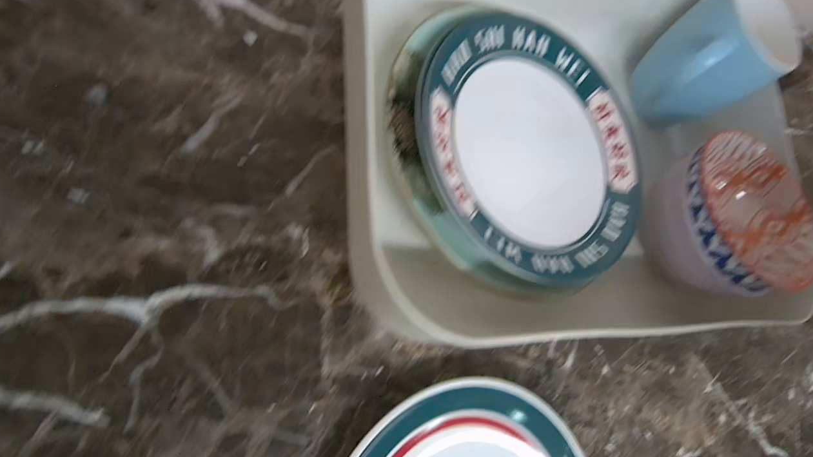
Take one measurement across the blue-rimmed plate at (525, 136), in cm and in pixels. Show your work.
Real size ≈ 17.9 cm
Edge pixels: (442, 40), (618, 257)
Size in the image = √((618 - 442)² + (257 - 40)²) = 279 px
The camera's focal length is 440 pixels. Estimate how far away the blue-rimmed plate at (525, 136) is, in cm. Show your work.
Distance = focal length × real size / size in the image = 440 × 17.9 / 279 = 28.2 cm
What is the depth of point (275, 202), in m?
0.243
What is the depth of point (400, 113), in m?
0.261
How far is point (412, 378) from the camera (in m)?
0.259
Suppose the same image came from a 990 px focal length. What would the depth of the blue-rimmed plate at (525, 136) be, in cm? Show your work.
Distance = focal length × real size / size in the image = 990 × 17.9 / 279 = 63.5 cm
